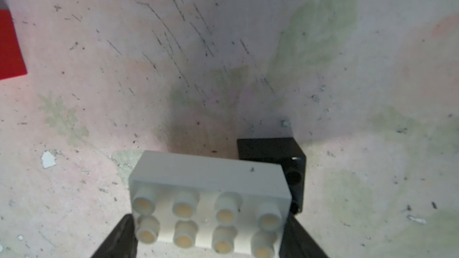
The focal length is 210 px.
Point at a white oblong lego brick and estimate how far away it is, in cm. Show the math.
Pixel: (147, 229)
Endpoints: (144, 243), (151, 216)
Size in pixels = √((151 - 144)² + (243 - 216)²) = 28 px
Real size ≈ 1.1 cm
Distance = focal length × real size / size in pixels = 210 × 1.1 / 28 = 8.3 cm
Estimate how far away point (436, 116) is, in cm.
10.7
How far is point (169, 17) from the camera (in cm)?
10.6
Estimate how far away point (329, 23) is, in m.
0.100
